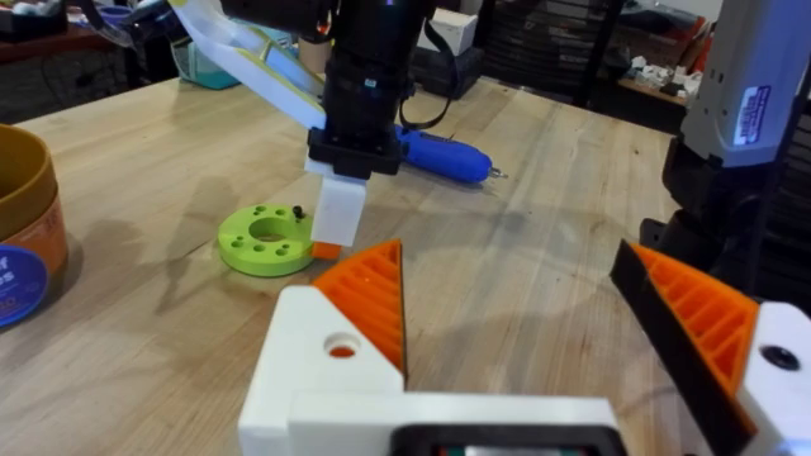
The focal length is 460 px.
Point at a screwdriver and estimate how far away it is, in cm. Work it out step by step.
Location: (440, 156)
Edges: (443, 175), (455, 141)
Span in pixels = sqrt((455 - 443)^2 + (175 - 141)^2) = 36 px
True span ≈ 4.4 cm
Depth = focal length * true span / span in pixels = 460 * 4.4 / 36 = 56.2 cm
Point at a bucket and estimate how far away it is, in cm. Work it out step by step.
Location: (32, 223)
Edges: (33, 136), (33, 309)
Span in pixels = 309 - 136 = 173 px
True span ≈ 12.1 cm
Depth = focal length * true span / span in pixels = 460 * 12.1 / 173 = 32.2 cm
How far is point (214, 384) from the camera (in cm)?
30.5
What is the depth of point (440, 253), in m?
0.459
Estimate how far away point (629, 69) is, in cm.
182.8
